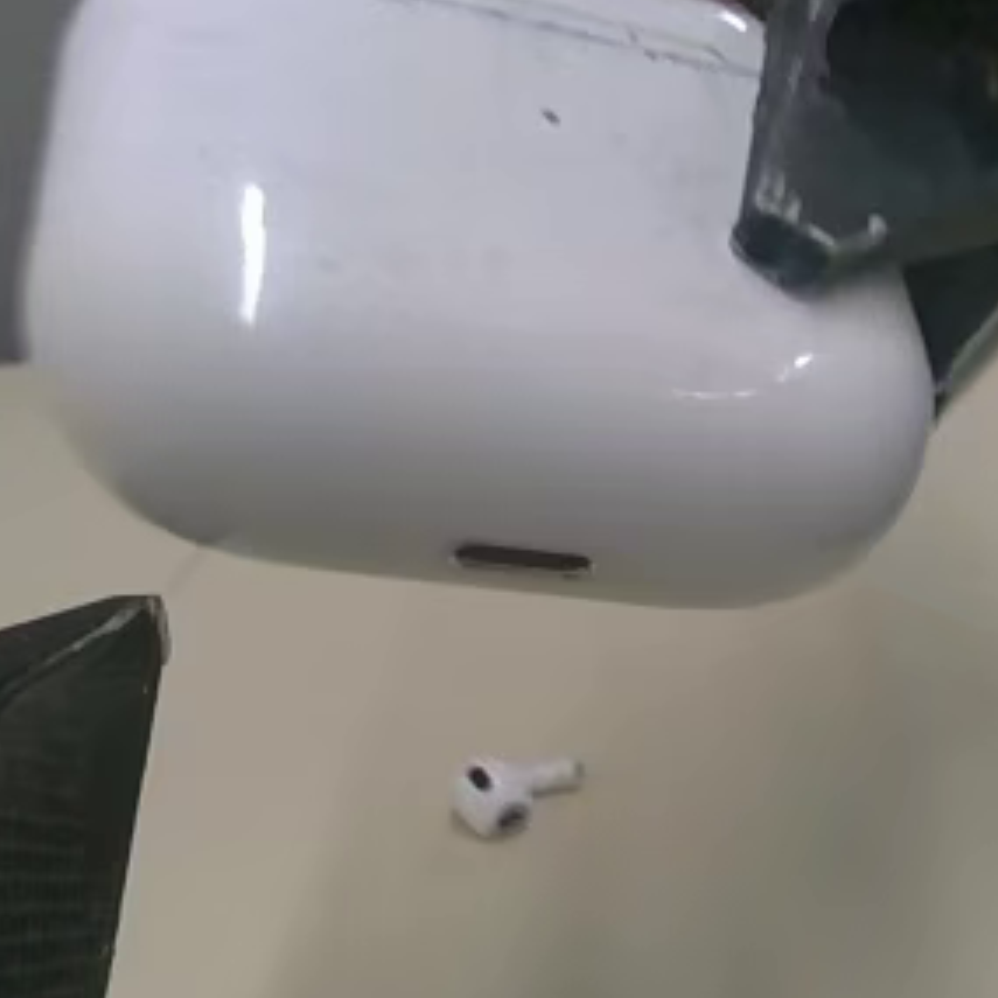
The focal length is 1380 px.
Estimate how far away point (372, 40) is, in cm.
9.3
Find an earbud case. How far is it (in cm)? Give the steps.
Position in the image: (397, 299)
Opposite edges: (39, 189), (914, 329)
Size in the image = √((914 − 39)² + (329 − 189)²) = 886 px
Real size ≈ 5.8 cm
Distance = focal length × real size / size in the image = 1380 × 5.8 / 886 = 9.0 cm
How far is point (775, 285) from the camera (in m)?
0.092
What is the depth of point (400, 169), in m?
0.086
